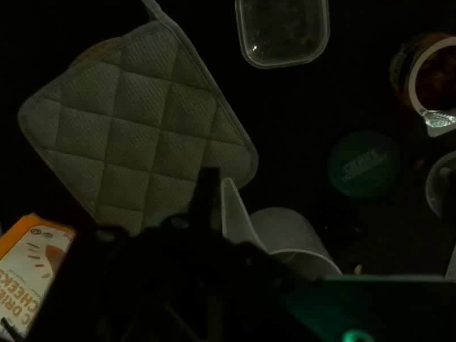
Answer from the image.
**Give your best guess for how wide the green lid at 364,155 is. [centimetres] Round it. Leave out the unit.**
9

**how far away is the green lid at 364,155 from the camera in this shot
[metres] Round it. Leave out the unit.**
0.49

